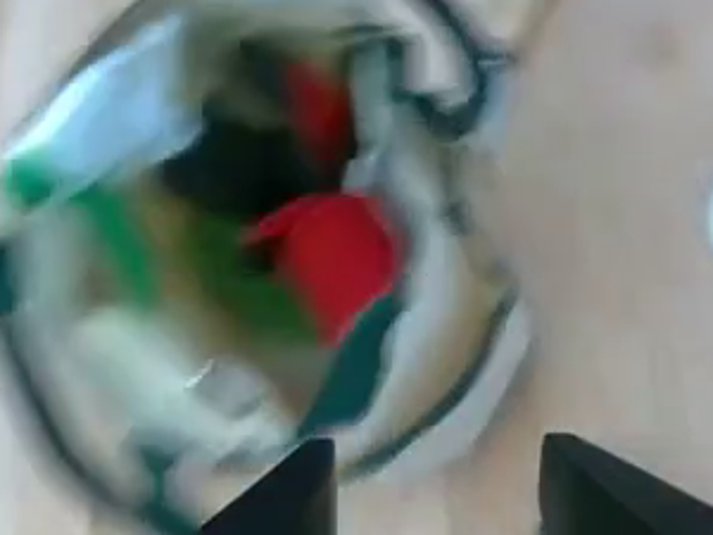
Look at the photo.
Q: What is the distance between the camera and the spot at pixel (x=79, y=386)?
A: 25.6 cm
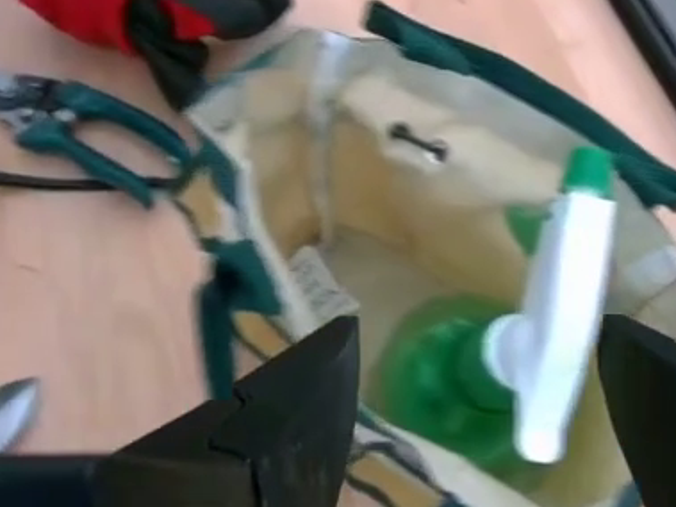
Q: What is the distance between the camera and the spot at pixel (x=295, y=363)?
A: 8.5 cm
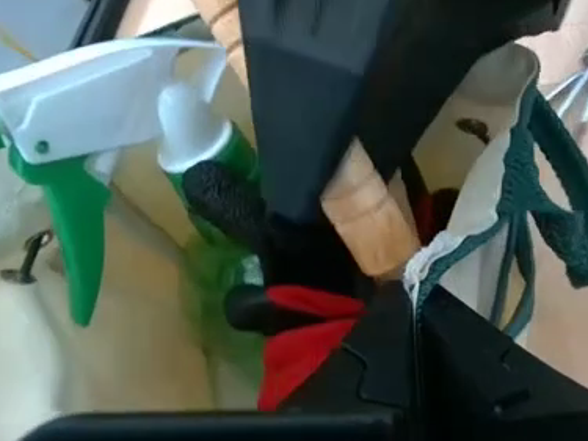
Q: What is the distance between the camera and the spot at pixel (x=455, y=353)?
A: 7.0 cm
